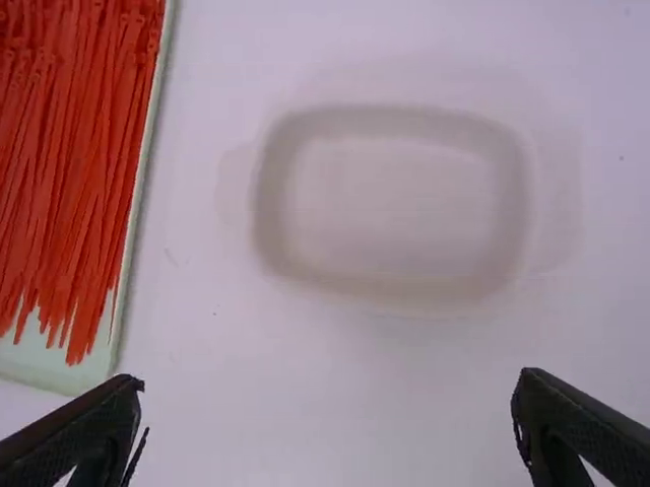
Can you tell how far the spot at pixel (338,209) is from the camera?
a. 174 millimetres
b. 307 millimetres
b. 307 millimetres
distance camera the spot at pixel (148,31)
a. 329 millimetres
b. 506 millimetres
a. 329 millimetres
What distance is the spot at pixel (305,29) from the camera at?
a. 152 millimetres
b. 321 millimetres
b. 321 millimetres
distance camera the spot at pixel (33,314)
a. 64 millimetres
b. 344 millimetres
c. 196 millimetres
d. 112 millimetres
b. 344 millimetres
